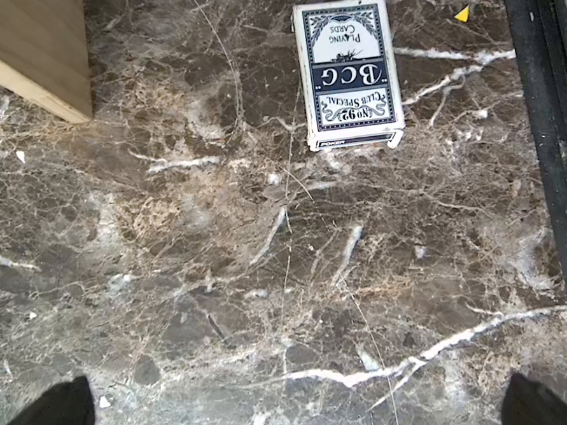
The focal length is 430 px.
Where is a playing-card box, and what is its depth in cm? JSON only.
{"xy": [347, 63], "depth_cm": 29.3}
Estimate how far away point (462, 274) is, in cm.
29.8
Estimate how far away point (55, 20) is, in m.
0.254
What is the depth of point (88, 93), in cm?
29.2
